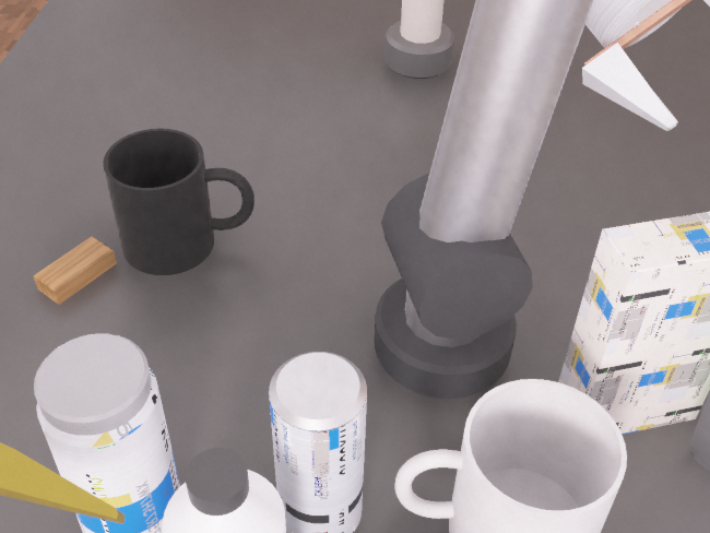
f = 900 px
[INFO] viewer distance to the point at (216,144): 849 millimeters
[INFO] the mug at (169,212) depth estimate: 682 millimeters
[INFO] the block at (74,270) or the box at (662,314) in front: The box
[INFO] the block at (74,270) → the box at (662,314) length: 436 millimeters
